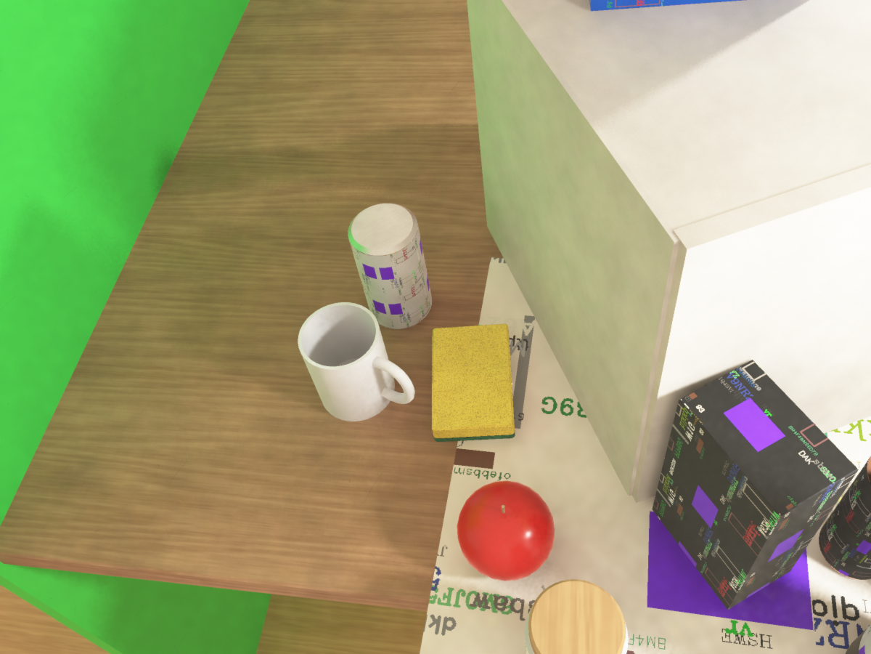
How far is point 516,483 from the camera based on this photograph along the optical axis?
65.6 cm

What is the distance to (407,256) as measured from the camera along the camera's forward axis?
0.754 metres

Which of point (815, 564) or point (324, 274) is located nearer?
point (815, 564)

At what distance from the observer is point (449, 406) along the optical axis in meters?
0.746

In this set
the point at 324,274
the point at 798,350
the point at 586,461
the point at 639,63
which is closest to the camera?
the point at 639,63

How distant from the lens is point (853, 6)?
544mm

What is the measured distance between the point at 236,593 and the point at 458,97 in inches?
33.06

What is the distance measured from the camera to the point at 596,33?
55.9 cm

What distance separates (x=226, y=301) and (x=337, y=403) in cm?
21.2

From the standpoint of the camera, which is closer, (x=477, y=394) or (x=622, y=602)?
(x=622, y=602)

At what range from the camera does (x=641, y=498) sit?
0.695m

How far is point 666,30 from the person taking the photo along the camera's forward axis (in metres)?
0.552

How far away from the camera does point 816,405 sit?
0.661 metres

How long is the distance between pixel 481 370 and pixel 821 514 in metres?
0.318

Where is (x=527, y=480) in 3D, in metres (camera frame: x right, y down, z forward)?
(0.081, 0.136, 0.721)

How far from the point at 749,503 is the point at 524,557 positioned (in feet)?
0.587

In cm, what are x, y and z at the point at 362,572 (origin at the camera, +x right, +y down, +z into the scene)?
(-6.2, 20.7, 68.9)
